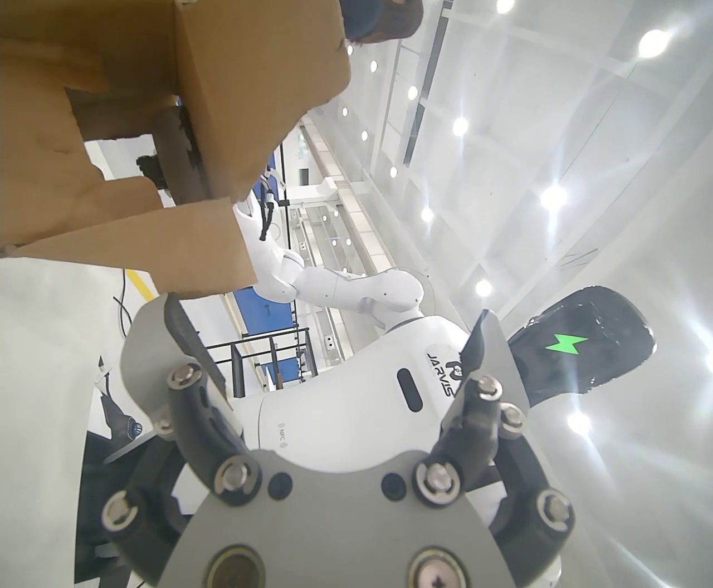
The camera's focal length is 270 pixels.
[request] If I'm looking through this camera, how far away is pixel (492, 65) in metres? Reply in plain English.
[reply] Pixel (492, 65) sits 3.41 metres from the camera.
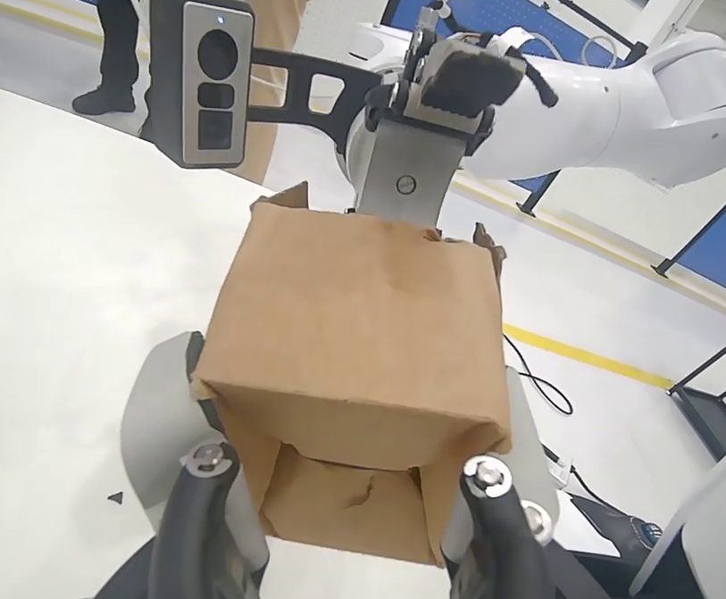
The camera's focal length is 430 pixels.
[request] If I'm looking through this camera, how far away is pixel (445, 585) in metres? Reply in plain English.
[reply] Pixel (445, 585) sits 0.26 metres from the camera.
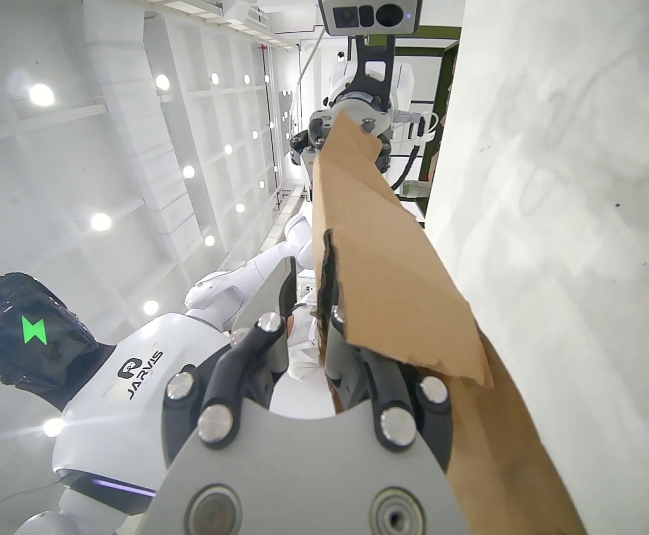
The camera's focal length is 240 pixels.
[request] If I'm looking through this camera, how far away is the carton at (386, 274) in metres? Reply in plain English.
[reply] The carton at (386, 274) sits 0.10 metres from the camera.
